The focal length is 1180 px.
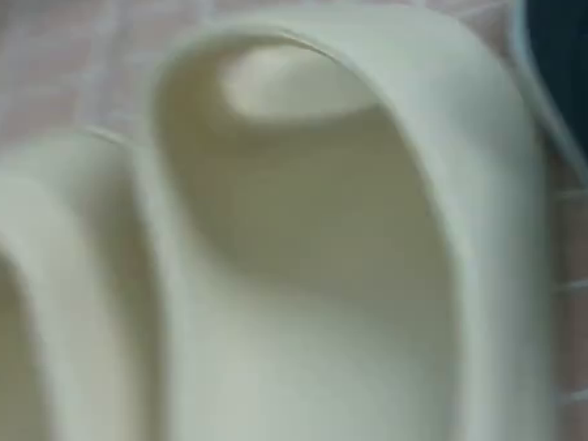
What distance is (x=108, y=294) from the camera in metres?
0.325

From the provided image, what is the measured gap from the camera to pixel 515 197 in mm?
320

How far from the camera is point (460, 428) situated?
26.1 centimetres

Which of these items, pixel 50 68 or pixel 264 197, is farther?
pixel 50 68

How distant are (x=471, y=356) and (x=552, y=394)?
0.030 meters

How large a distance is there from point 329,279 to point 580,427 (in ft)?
0.292

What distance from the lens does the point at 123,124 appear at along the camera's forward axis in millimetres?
497

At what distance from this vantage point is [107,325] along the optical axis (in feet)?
1.047

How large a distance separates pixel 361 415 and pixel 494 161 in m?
0.078

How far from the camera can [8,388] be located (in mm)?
366

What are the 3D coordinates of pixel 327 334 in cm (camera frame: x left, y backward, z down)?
(-0.9, -33.0, 3.2)

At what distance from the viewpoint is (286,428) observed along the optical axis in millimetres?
308

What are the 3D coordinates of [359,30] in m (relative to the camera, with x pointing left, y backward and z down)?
(-0.018, -0.329, -0.052)

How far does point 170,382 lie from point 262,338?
3.1 cm

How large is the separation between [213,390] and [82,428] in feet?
0.107

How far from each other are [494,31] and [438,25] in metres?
0.077

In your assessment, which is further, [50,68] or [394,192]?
[50,68]

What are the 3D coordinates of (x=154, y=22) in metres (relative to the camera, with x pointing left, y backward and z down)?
(0.061, -0.550, -0.088)

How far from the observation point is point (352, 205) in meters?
0.361

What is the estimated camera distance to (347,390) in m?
0.313
